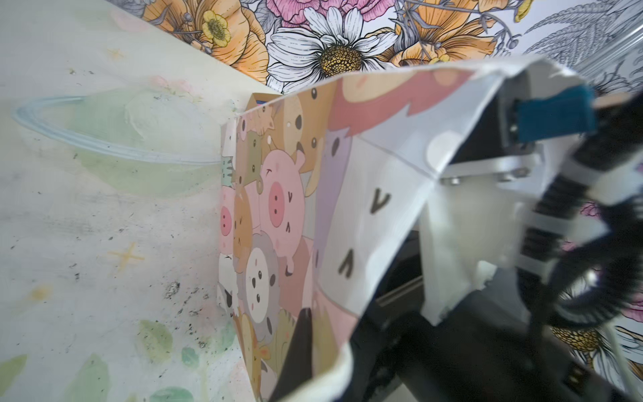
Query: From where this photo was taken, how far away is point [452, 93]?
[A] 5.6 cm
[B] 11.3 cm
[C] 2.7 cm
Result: A
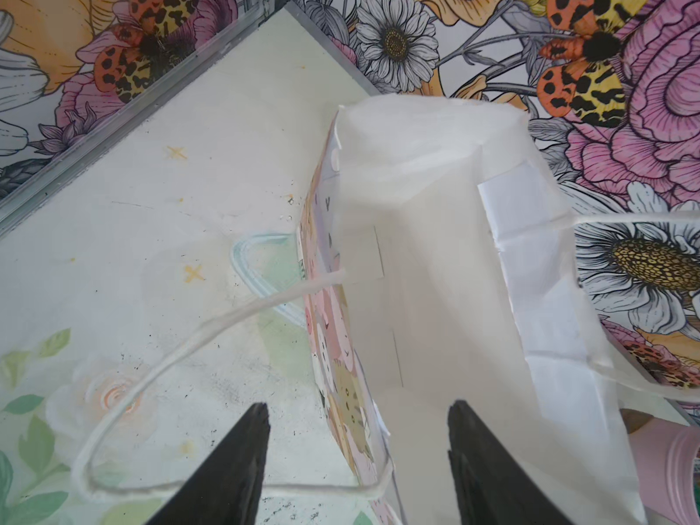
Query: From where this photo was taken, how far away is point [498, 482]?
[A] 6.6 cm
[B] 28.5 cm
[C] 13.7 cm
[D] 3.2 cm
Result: A
